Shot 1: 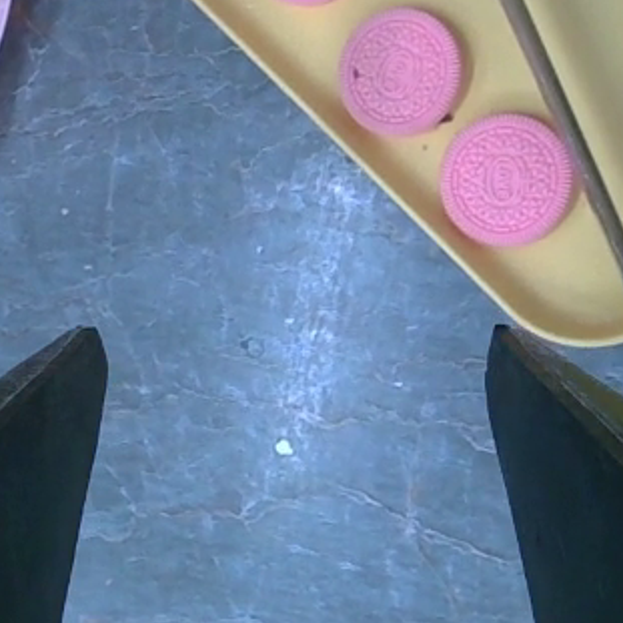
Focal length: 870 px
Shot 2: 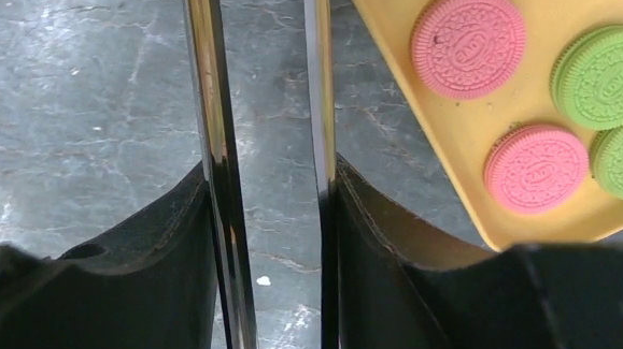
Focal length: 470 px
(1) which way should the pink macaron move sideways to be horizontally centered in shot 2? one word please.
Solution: left
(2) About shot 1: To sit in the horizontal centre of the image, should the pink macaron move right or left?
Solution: left
